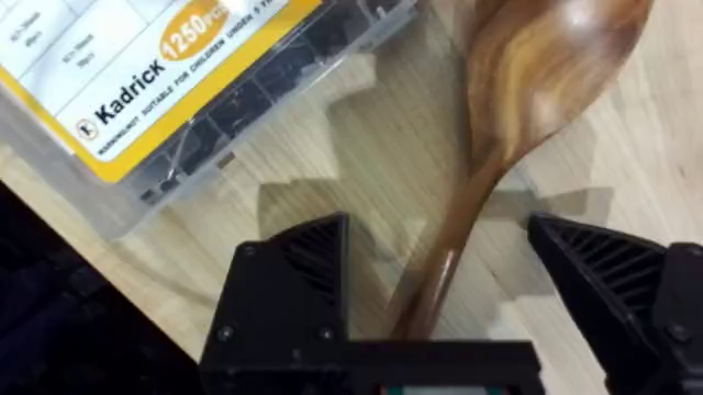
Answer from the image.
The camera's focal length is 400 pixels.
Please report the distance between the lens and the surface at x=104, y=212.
17.7cm

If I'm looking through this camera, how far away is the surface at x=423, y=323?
21.4cm

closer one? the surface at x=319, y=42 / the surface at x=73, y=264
The surface at x=319, y=42

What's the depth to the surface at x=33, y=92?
15.9cm

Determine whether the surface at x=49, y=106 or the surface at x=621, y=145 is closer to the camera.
The surface at x=49, y=106

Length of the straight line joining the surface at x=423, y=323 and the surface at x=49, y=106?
19.8cm

